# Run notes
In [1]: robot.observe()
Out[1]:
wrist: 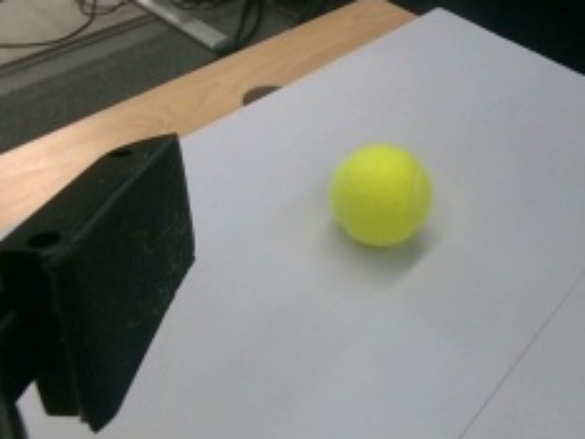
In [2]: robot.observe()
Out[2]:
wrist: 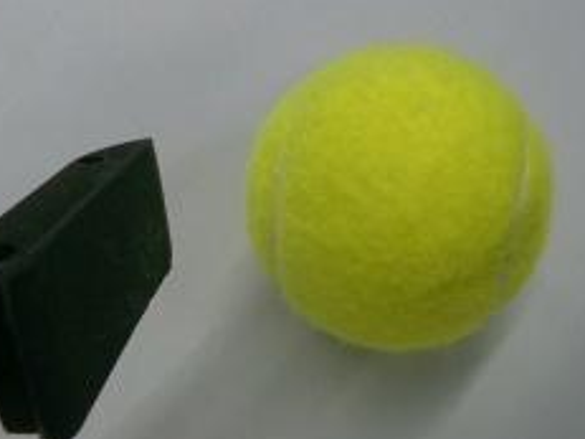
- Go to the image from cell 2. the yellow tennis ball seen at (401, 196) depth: 9cm
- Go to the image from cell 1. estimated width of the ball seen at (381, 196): 6cm
